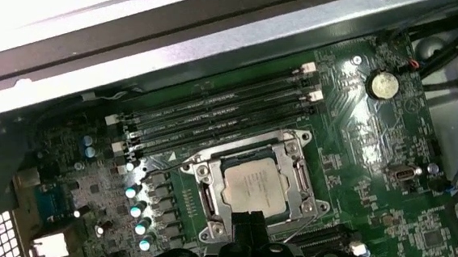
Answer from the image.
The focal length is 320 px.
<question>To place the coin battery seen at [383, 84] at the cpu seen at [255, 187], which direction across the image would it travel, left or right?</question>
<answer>Left.</answer>
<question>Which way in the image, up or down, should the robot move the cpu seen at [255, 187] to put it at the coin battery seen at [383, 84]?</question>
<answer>Up.</answer>
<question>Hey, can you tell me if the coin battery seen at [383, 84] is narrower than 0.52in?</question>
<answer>No.</answer>
